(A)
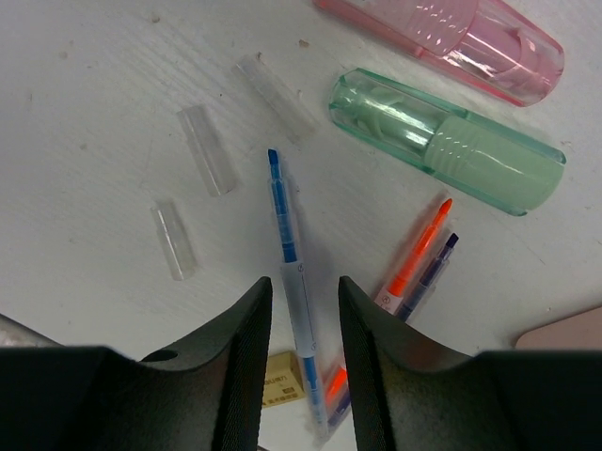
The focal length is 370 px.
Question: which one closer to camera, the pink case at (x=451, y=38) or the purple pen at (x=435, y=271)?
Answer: the pink case

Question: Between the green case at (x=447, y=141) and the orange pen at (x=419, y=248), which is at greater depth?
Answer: the orange pen

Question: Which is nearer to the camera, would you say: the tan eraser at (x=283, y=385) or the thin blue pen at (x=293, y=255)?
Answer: the thin blue pen

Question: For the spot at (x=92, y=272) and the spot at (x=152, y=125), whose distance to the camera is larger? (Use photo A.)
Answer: the spot at (x=92, y=272)

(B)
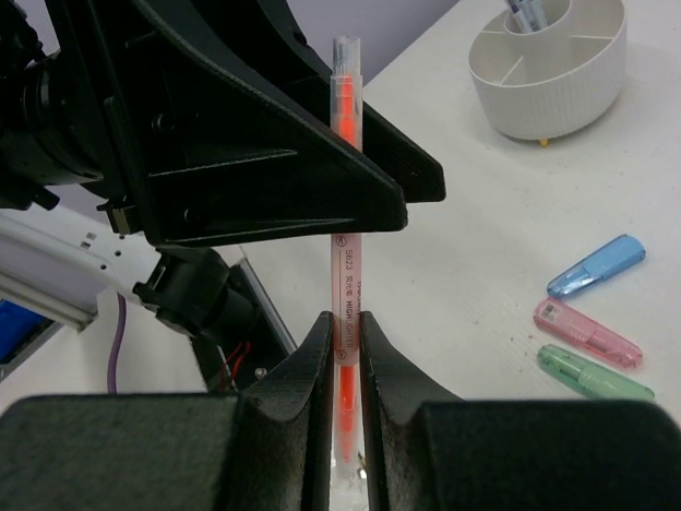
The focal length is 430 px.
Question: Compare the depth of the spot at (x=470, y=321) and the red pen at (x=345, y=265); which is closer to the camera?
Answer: the red pen at (x=345, y=265)

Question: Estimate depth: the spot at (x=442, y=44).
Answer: 0.664 m

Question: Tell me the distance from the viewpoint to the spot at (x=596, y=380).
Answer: 0.320 m

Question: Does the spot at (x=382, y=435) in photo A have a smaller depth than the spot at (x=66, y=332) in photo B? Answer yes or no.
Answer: yes

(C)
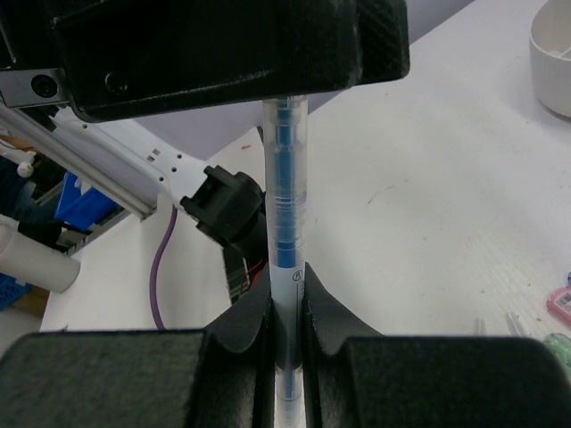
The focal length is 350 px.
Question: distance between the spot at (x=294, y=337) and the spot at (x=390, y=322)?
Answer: 0.300 m

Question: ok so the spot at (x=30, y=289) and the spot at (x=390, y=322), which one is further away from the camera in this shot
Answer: the spot at (x=30, y=289)

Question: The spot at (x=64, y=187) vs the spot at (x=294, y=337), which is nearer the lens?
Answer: the spot at (x=294, y=337)

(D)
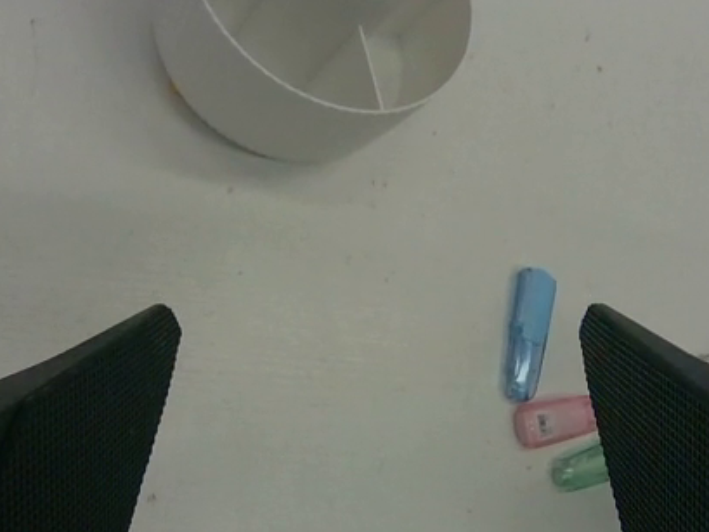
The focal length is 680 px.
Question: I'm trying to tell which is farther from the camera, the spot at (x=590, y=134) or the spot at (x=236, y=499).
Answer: the spot at (x=590, y=134)

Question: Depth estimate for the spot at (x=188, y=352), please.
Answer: 0.337 m

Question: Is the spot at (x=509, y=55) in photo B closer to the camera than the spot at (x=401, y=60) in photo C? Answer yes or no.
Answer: no

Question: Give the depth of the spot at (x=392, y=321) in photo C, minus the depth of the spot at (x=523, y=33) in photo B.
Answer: -0.061 m

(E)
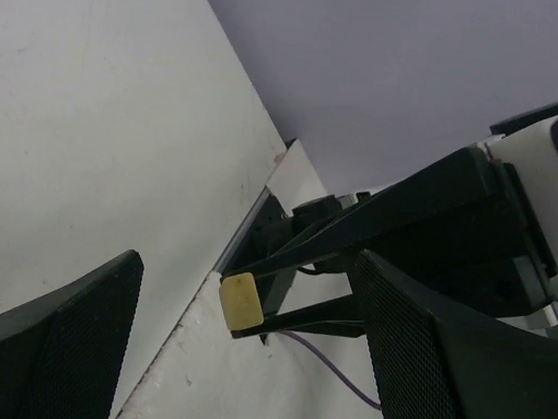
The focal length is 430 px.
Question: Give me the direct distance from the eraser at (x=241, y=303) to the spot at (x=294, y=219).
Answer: 0.332 m

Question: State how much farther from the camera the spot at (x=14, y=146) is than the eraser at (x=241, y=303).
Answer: 0.138 m

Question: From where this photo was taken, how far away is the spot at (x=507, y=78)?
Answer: 0.660 m

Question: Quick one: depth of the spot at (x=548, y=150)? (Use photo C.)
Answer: 0.385 m

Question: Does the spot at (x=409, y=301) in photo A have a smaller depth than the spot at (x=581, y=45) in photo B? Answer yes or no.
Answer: yes

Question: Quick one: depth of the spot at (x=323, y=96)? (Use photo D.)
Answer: 0.342 m

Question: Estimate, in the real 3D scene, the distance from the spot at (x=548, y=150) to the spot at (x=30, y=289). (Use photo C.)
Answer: 2.598 m

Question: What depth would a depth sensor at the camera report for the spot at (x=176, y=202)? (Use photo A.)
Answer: 0.150 m

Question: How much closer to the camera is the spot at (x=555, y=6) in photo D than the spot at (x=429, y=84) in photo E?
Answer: 0.184 m

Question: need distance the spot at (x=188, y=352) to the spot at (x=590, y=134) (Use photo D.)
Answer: 0.336 m

